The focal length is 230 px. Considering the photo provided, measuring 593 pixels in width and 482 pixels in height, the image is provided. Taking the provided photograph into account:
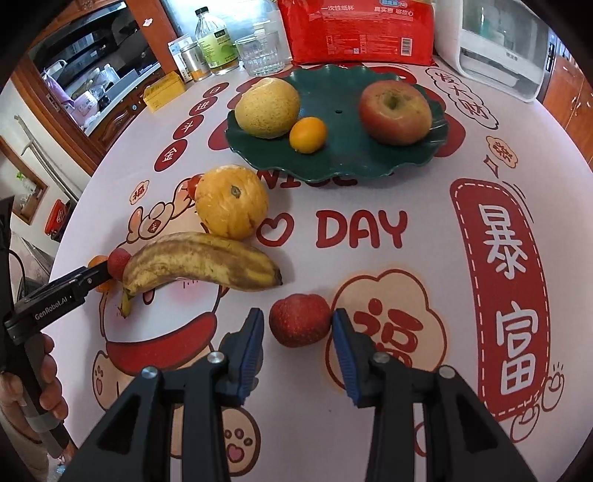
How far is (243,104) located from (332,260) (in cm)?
16.7

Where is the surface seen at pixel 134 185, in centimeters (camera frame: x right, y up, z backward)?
(-23.5, 10.1, -25.4)

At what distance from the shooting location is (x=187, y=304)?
162 mm

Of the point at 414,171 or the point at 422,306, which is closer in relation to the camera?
the point at 422,306

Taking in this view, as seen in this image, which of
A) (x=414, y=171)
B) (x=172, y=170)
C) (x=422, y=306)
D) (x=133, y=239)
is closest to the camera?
(x=422, y=306)

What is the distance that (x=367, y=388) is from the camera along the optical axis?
6.6 cm

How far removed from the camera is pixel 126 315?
6.28 inches

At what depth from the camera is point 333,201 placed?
0.574ft

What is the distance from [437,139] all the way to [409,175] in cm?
4.6

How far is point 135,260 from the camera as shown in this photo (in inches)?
5.90

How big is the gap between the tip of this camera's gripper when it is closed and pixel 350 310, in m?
0.03

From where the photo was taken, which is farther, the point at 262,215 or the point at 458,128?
the point at 458,128

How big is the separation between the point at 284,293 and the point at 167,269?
0.285 feet

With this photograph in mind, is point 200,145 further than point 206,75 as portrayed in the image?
No

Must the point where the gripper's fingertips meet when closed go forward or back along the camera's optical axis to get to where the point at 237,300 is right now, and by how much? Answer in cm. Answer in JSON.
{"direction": "forward", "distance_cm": 2.7}

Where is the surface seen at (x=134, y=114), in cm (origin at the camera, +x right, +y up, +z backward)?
(-107.6, 93.1, -98.6)

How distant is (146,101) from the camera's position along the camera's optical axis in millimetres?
353

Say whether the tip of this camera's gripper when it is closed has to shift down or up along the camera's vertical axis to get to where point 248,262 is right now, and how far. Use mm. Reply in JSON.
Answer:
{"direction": "up", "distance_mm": 32}

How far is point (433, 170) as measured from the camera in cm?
17.2

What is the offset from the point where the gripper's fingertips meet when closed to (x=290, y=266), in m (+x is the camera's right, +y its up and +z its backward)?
(-0.006, 0.029, -0.030)

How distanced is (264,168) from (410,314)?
0.15 metres

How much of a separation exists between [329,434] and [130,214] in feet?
1.01

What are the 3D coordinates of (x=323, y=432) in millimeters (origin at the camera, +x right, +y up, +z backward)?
(16, -111, -109)

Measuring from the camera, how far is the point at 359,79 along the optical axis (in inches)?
9.11

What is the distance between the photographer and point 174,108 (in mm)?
352

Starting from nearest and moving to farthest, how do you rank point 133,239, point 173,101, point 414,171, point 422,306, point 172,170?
point 422,306, point 414,171, point 133,239, point 172,170, point 173,101

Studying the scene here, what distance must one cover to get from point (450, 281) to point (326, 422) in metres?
0.12
